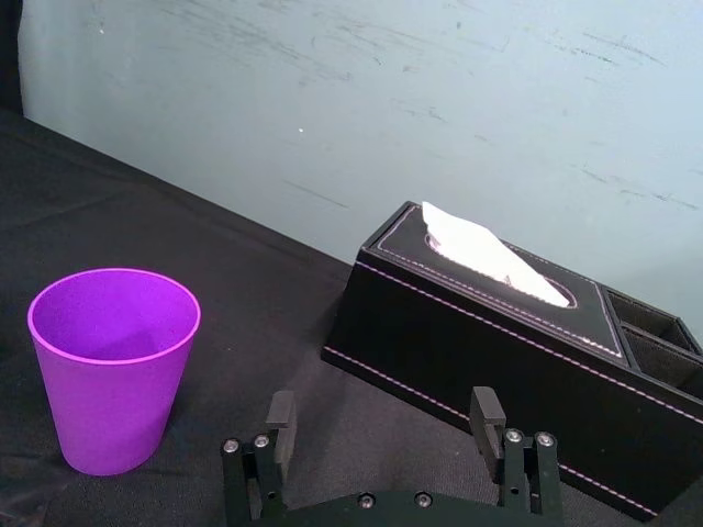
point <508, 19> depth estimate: 0.533 m.
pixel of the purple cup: <110, 372>
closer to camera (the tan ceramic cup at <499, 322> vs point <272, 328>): Not in view.
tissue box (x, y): <494, 328>
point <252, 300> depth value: 0.348 m.
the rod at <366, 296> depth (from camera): Not in view.
